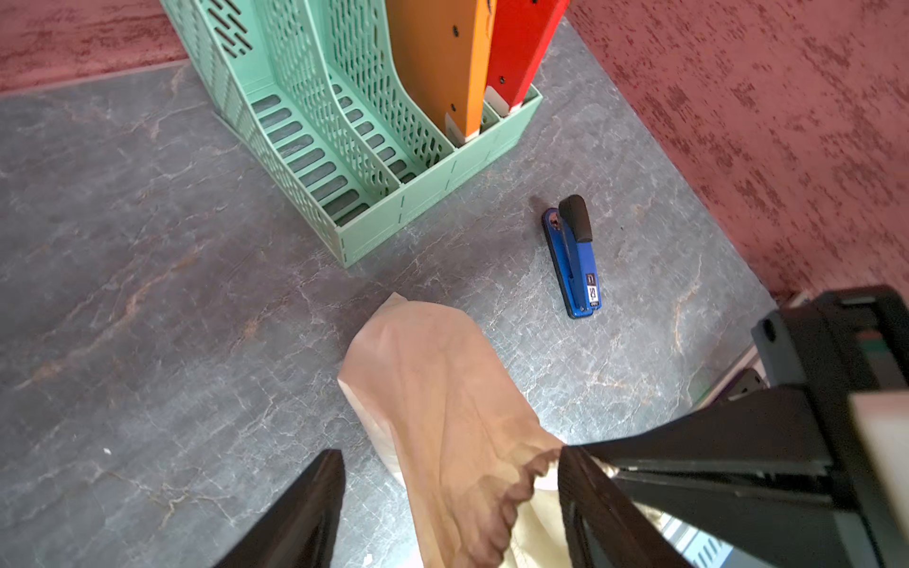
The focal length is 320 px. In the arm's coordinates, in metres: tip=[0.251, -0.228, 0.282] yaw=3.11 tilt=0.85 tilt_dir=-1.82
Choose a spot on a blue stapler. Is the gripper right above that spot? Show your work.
Blue stapler: at (566, 221)
Going straight down, the gripper lands at: (391, 424)
Gap right in the picture ≈ 0.217 m
Gap up in the picture ≈ 0.237 m
Picture right, in the arm's axes = (cos(yaw), sin(yaw)) = (cos(3.11), sin(3.11)) = (-1.000, 0.032)
Picture up, in the arm's axes = (-sin(yaw), cos(yaw)) = (-0.032, -1.000)
Move = gap right × picture right + gap up × picture up = 0.217 × (-1.000, 0.032) + 0.237 × (-0.032, -1.000) = (-0.225, -0.230) m
Goal = tip + move = (0.251, -0.228) + (-0.225, -0.230) = (0.026, -0.458) m
Distance to move = √((-0.225)² + (-0.230)²) = 0.322 m
Lined up (within 0.02 m)? 0.322 ≥ 0.02, so no
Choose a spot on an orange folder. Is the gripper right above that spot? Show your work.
Orange folder: at (440, 32)
Going straight down, the gripper lands at: (391, 424)
Gap right in the picture ≈ 0.012 m
Gap up in the picture ≈ 0.310 m
Picture right, in the arm's axes = (cos(yaw), sin(yaw)) = (cos(3.11), sin(3.11)) = (-1.000, 0.032)
Picture up, in the arm's axes = (-sin(yaw), cos(yaw)) = (-0.032, -1.000)
Move = gap right × picture right + gap up × picture up = 0.012 × (-1.000, 0.032) + 0.310 × (-0.032, -1.000) = (-0.022, -0.310) m
Goal = tip + move = (0.251, -0.228) + (-0.022, -0.310) = (0.229, -0.538) m
Distance to move = √((-0.022)² + (-0.310)²) = 0.311 m
Lined up (within 0.02 m)? 0.311 ≥ 0.02, so no
